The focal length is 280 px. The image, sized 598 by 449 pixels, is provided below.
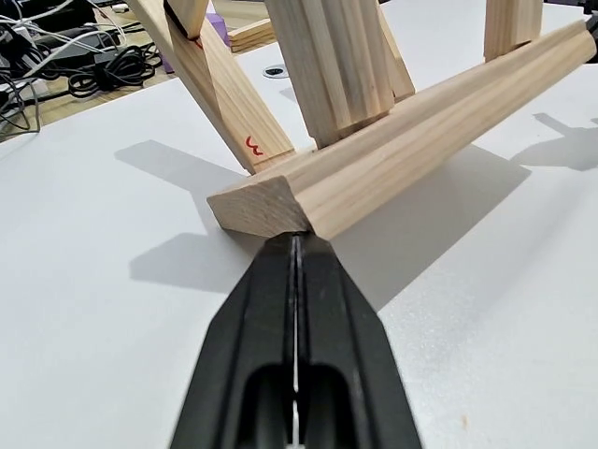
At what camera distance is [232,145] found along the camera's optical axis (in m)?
0.191

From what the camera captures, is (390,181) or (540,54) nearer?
(390,181)

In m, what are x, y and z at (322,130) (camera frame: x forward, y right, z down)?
(0.117, 0.010, -0.043)

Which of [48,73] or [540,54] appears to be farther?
[48,73]

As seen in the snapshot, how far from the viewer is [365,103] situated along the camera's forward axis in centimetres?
11.3

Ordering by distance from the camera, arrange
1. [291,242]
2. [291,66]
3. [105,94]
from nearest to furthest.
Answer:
1. [291,242]
2. [291,66]
3. [105,94]

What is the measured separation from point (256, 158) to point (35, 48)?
594 mm

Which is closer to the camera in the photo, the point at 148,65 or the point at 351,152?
the point at 351,152

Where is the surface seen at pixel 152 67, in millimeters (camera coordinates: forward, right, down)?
(525, -270, -307)

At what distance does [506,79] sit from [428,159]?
0.219 feet

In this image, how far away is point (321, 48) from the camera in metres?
0.105

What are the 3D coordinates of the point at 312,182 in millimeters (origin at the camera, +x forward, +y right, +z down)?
(93, 5, -17)

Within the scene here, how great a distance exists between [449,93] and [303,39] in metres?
0.064

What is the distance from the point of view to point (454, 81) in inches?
4.82

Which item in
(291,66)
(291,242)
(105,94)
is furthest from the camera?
(105,94)

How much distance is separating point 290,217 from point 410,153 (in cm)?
5.2

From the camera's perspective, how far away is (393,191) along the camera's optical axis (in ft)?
0.348

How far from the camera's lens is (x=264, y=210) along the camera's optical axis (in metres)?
0.118

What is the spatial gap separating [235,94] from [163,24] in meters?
0.056

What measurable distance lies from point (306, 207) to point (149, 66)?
602 millimetres

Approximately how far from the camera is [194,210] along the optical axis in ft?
0.764

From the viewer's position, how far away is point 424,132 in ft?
0.362

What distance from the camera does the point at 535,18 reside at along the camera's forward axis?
0.164 meters
